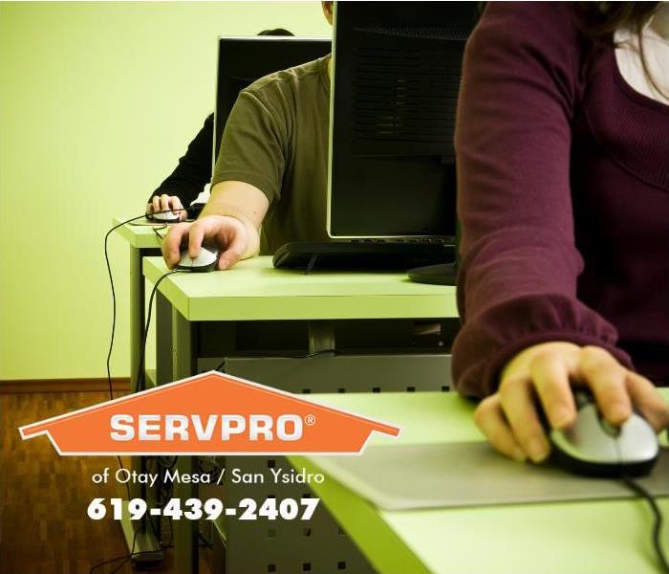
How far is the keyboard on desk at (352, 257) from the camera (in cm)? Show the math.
Edges: (273, 256), (455, 255)
Actual span ≈ 27.3 cm
Span in pixels = √((455 − 273)² + (256 − 255)²) = 182 px
Focal length ≈ 1010 px
Depth = focal length × actual span ÷ span in pixels = 1010 × 27.3 ÷ 182 = 151.5 cm
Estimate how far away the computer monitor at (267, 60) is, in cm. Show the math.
Edges: (212, 157), (331, 40)
Actual span ≈ 39.3 cm
Span in pixels = √((331 − 212)² + (157 − 40)²) = 167 px
Depth = focal length × actual span ÷ span in pixels = 1010 × 39.3 ÷ 167 = 237.7 cm
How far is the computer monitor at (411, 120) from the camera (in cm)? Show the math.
Edges: (405, 1), (398, 237)
Actual span ≈ 34.4 cm
Span in pixels = √((405 − 398)² + (237 − 1)²) = 236 px
Depth = focal length × actual span ÷ span in pixels = 1010 × 34.4 ÷ 236 = 147.2 cm
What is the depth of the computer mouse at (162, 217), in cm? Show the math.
Edges: (146, 218), (178, 216)
Actual span ≈ 9.1 cm
Span in pixels = √((178 − 146)² + (218 − 216)²) = 32 px
Depth = focal length × actual span ÷ span in pixels = 1010 × 9.1 ÷ 32 = 287.2 cm
